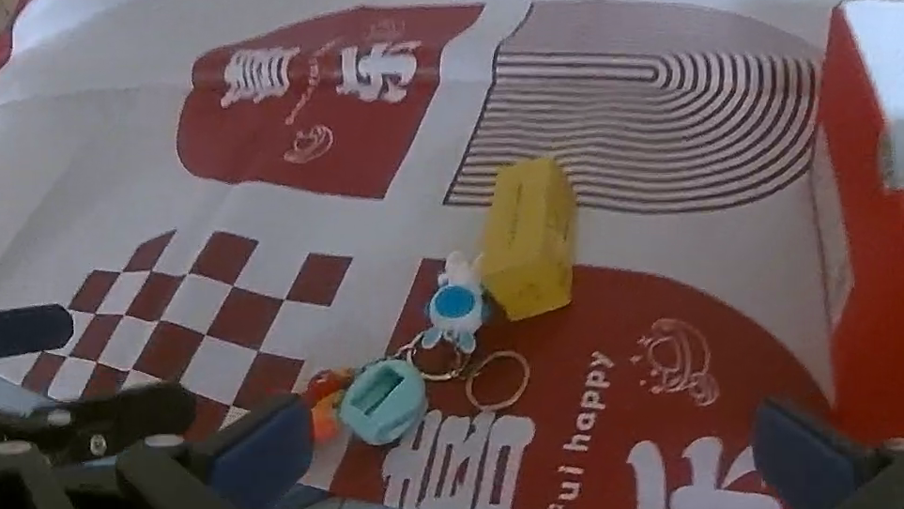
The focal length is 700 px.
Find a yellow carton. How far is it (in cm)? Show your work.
Position in the image: (532, 215)
Endpoints: (523, 318), (532, 160)
Apparent span = √((532 - 523)² + (318 - 160)²) = 158 px
Physical span ≈ 7.8 cm
Depth = focal length · physical span / apparent span = 700 · 7.8 / 158 = 34.6 cm
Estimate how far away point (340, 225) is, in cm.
38.4
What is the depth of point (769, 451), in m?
0.12
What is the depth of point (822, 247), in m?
0.32
